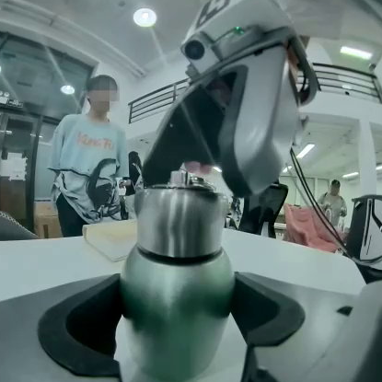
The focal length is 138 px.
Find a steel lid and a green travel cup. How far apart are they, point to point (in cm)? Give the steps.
Steel lid: at (180, 219), depth ≈ 6.6 cm
Green travel cup: at (175, 307), depth ≈ 6.5 cm
Offset in the image plane ≈ 4.7 cm
Depth offset = 6.6 - 6.5 = 0.1 cm
Total distance = √(offset in the image plane² + depth offset²) = √(4.7² + 0.1²) = 4.7 cm
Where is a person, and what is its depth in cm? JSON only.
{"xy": [87, 159], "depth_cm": 65.1}
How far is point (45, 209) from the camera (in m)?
2.10
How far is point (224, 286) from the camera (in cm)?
7.3
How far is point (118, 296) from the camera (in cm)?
8.2
